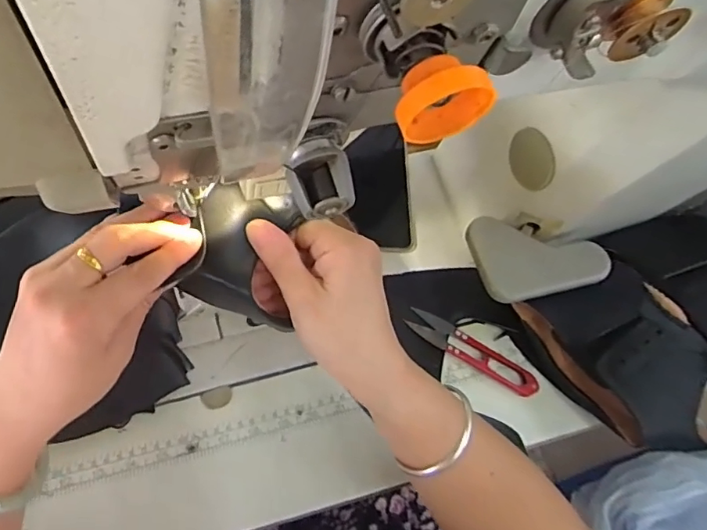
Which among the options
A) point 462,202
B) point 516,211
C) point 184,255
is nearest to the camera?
point 184,255

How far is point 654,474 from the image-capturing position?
1.951 ft

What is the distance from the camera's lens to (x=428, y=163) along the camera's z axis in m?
0.550

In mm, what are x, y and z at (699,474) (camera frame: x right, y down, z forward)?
(323, 200, 583)

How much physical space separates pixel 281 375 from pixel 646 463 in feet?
1.340

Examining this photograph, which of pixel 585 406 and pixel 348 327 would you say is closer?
pixel 348 327

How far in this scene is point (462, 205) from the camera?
1.678 feet

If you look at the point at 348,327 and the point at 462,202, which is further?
the point at 462,202

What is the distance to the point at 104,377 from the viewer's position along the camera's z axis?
10.50 inches

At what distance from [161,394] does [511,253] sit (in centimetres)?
30.1

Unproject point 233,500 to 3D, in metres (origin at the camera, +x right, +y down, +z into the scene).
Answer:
(-0.094, 0.180, 0.399)

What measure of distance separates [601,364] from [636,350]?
0.088 ft

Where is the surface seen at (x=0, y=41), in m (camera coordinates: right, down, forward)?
(-0.080, -0.051, 0.104)

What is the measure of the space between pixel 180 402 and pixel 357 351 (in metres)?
0.209

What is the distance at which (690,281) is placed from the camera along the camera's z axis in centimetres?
47.2

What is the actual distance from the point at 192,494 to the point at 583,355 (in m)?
0.333

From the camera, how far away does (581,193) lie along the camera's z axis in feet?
1.316

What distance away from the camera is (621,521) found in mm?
569

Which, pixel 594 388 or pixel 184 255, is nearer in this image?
pixel 184 255

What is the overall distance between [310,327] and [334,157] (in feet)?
0.458

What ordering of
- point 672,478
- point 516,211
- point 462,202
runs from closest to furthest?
point 516,211
point 462,202
point 672,478

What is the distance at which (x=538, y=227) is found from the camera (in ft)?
1.522

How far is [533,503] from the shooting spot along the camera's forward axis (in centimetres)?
35.3
